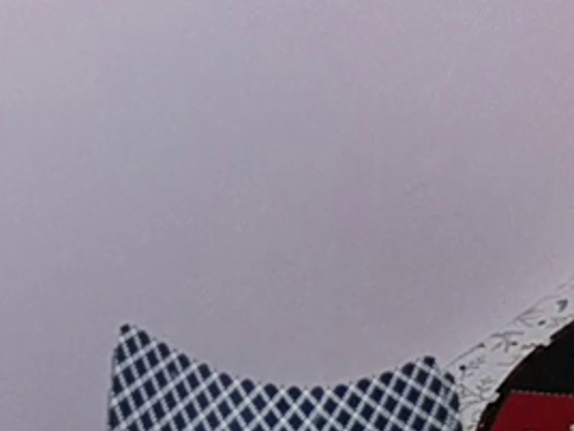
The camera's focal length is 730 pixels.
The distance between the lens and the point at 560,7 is 771 mm.
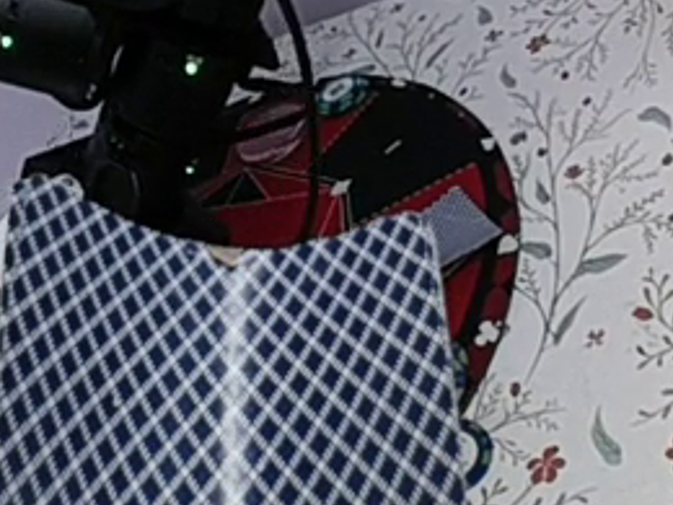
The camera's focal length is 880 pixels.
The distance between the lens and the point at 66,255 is 109 mm.
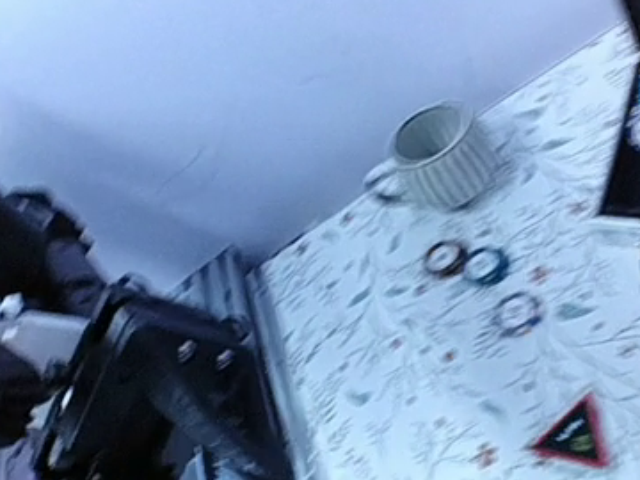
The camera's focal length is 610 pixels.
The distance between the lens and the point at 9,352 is 197 mm.
